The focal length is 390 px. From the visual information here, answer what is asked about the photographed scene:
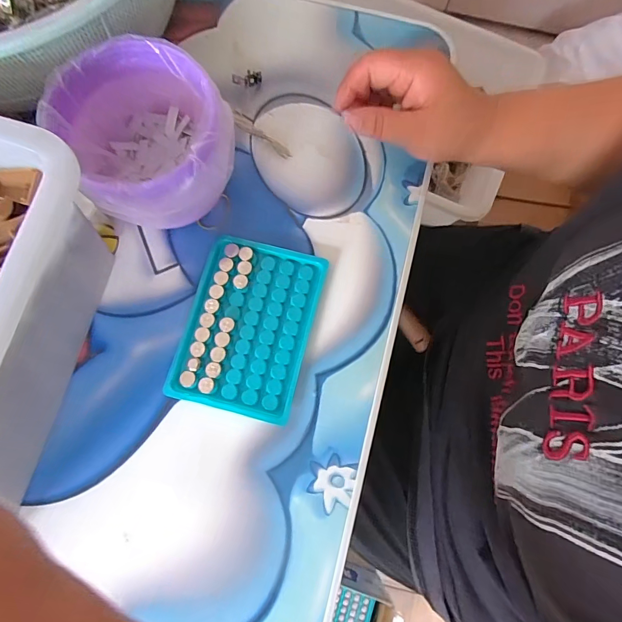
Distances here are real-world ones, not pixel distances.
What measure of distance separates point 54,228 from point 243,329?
0.138 metres

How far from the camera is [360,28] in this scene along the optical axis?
0.375m

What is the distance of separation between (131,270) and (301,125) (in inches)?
7.63

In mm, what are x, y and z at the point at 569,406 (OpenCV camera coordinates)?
(125, 46, 189)

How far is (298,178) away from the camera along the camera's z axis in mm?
338

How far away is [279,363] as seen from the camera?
298mm

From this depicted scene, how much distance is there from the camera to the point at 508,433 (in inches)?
8.72

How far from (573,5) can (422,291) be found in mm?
1069

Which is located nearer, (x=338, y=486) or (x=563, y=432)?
(x=563, y=432)

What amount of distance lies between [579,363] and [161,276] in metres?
0.286

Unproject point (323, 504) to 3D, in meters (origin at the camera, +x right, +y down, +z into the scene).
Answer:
(0.009, 0.137, 0.278)

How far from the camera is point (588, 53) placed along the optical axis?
2.854 feet

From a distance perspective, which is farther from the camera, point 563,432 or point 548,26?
point 548,26

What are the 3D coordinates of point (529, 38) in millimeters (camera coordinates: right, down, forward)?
(576, -720, 1037)

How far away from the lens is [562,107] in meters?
0.284

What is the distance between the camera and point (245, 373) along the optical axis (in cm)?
29.5

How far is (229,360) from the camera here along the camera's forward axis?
29.7 centimetres

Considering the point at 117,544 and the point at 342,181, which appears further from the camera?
the point at 342,181

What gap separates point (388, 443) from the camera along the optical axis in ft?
1.126

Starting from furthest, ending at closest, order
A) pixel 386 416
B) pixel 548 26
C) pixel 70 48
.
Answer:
pixel 548 26 → pixel 386 416 → pixel 70 48

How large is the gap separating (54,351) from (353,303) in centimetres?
21.9

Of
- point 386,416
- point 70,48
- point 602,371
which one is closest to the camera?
point 602,371

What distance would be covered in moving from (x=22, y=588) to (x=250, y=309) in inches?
8.36
